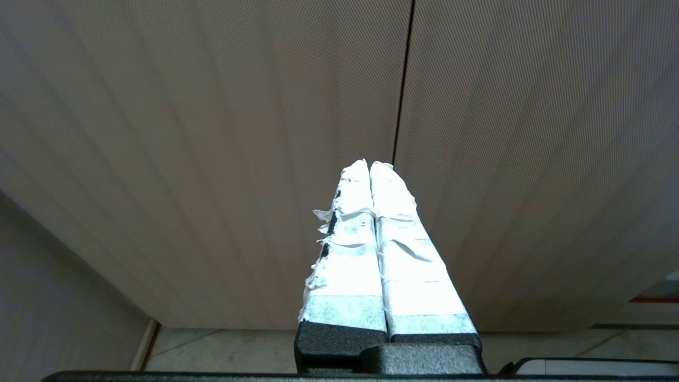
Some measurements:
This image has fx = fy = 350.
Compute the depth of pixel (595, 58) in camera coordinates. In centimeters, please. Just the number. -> 24.8
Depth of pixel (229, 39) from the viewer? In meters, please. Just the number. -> 0.243
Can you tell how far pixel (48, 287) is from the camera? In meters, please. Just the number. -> 0.495
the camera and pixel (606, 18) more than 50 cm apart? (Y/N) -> N.
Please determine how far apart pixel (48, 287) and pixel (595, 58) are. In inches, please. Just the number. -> 27.5
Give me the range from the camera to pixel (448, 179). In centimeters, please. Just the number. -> 34.9
